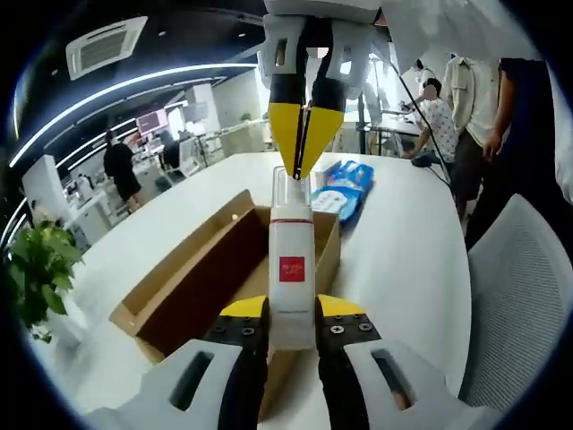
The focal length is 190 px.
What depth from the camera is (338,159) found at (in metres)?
0.76

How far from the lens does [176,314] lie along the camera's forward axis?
0.614ft

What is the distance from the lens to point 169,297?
0.601ft

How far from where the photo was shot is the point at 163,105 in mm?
4489

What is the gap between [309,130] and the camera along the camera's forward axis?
0.11 m

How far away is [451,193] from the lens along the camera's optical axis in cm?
41.7

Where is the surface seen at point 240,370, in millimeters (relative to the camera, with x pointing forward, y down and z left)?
(44, 51, 17)

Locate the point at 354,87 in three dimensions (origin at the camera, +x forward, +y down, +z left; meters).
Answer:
(0.098, -0.082, -0.039)

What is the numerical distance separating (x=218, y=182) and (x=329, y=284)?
26.37 inches

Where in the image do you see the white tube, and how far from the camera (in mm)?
(292, 269), 110 mm

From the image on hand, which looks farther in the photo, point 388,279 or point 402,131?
point 402,131

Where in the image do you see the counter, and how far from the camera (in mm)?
(407, 242), 309 mm

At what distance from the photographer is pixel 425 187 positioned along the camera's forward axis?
46.2 cm

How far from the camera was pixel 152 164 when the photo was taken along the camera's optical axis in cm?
228.1

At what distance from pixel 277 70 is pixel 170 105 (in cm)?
708.2

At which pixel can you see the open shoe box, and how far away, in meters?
(192,287), 0.217 meters

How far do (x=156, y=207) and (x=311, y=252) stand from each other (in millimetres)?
833

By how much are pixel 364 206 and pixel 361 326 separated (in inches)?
15.65

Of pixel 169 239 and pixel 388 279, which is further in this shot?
pixel 169 239

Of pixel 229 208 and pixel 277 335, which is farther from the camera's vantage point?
pixel 229 208
